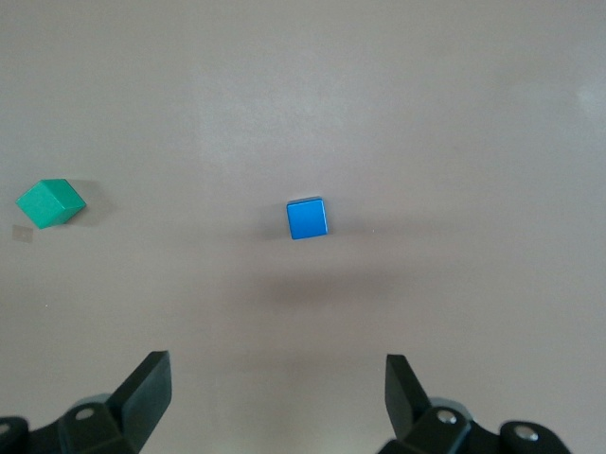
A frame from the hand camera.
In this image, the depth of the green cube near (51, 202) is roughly 49.0 cm.
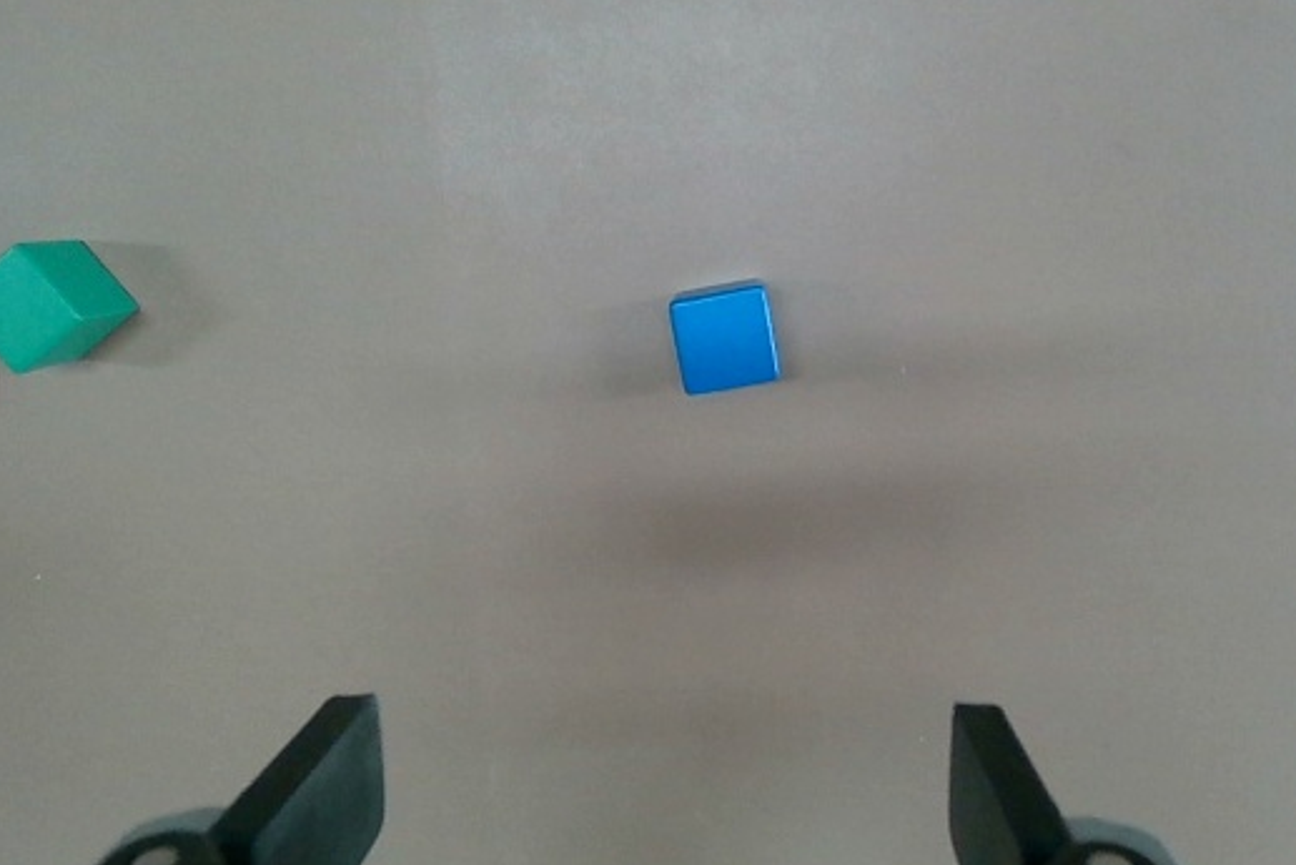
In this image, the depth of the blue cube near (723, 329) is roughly 49.3 cm.
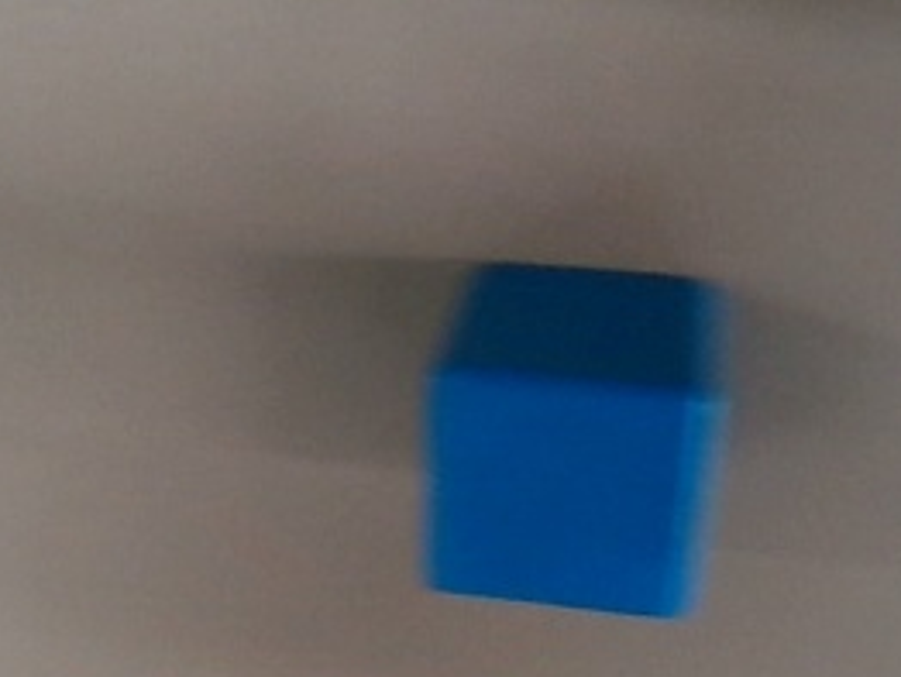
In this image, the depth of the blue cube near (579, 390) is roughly 23.1 cm.
